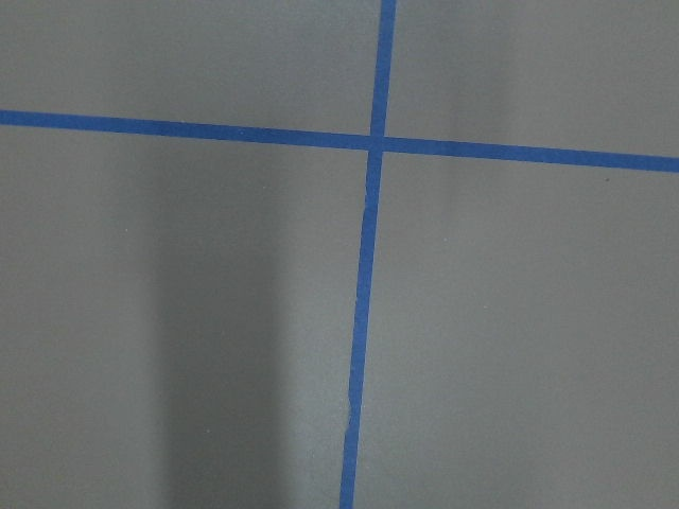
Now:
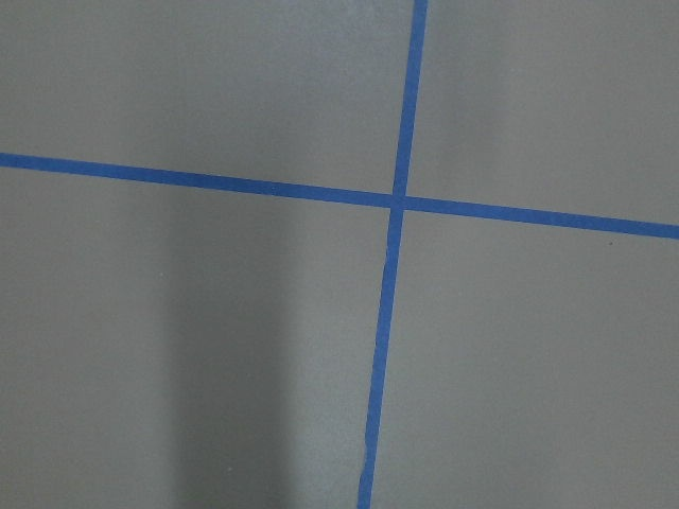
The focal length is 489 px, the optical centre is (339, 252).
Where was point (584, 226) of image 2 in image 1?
[577, 162]
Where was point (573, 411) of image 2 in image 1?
[569, 362]
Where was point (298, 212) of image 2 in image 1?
[270, 158]
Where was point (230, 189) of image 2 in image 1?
[198, 135]
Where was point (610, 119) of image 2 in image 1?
[604, 44]
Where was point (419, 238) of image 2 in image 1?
[400, 181]
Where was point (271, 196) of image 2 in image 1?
[241, 142]
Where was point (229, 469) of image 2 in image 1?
[209, 429]
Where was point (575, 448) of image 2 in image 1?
[572, 400]
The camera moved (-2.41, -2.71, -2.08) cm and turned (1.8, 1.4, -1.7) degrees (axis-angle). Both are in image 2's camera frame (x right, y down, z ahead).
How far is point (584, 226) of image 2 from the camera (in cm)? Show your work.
Match in image 1: (577, 162)
Lens distortion: small
Corrected for the turn = (577, 162) rotated by (-1.8, -1.4, 1.7) degrees = (564, 186)
Parallax in y = 186 − 226 = -40 px
Pixels from centre = 186 − 252 = -66 px
Depth = (focal length × move down − pixels from centre × move ahead) ÷ parallax = (489 × (-2.71) − (-66) × (-2.08)) ÷ (-40) = (-1325.19 − 137.28) ÷ (-40) = -1462.47 ÷ (-40) = 36.6 cm
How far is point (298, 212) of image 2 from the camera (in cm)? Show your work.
Match in image 1: (270, 158)
Lens distortion: small
Corrected for the turn = (270, 158) rotated by (-1.8, -1.4, 1.7) degrees = (261, 171)
Parallax in y = 171 − 212 = -41 px
Pixels from centre = 171 − 252 = -81 px
Depth = (focal length × move down − pixels from centre × move ahead) ÷ parallax = (489 × (-2.71) − (-81) × (-2.08)) ÷ (-41) = (-1325.19 − 168.48) ÷ (-41) = -1493.67 ÷ (-41) = 36.4 cm
